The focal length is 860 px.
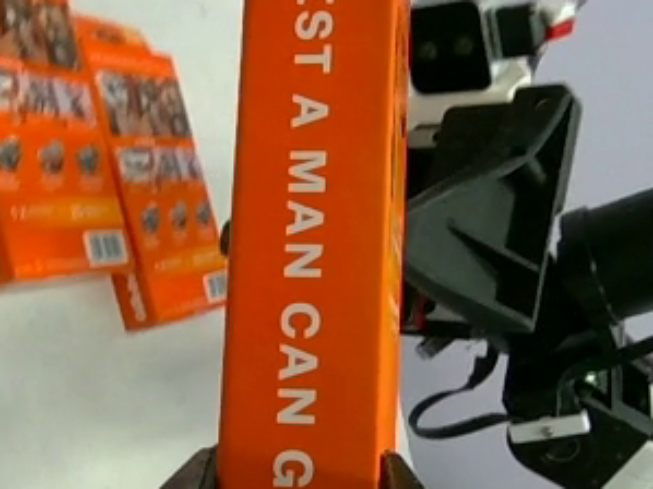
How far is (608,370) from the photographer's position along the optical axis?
433 millimetres

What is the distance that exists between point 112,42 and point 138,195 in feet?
0.334

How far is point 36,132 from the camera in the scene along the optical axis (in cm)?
46.2

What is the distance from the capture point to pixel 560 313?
1.368ft

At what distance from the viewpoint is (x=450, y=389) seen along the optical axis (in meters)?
0.949

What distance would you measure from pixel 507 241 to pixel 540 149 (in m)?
0.040

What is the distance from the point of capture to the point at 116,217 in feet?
1.657

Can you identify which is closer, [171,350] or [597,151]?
[171,350]

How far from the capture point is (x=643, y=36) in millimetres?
889

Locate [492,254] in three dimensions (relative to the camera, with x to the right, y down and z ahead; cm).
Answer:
(6.1, 0.4, 32.0)

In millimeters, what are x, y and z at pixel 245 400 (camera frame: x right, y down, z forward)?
(-12, 23, 124)

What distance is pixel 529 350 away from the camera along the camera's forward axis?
428mm

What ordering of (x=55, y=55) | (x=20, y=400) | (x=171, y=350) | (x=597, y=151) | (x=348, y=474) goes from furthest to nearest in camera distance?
(x=597, y=151) → (x=171, y=350) → (x=55, y=55) → (x=20, y=400) → (x=348, y=474)

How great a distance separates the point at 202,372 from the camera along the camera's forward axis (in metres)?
0.589

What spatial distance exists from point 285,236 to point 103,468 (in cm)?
38.5

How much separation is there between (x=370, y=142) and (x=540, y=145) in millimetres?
217

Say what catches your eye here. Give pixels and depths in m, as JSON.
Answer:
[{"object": "pack", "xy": [322, 225], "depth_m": 0.129}]

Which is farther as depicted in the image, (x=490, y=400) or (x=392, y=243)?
(x=490, y=400)
